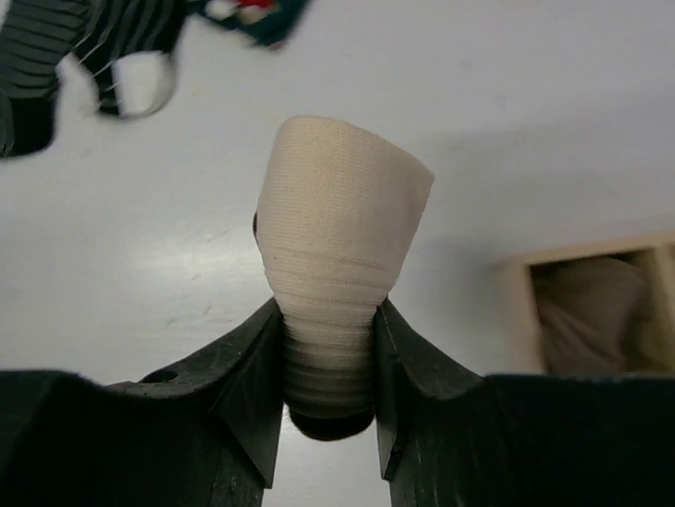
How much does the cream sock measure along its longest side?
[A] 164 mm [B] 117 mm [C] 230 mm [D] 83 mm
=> D
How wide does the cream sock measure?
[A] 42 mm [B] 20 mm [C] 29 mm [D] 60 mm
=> A
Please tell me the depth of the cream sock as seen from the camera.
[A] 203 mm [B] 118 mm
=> B
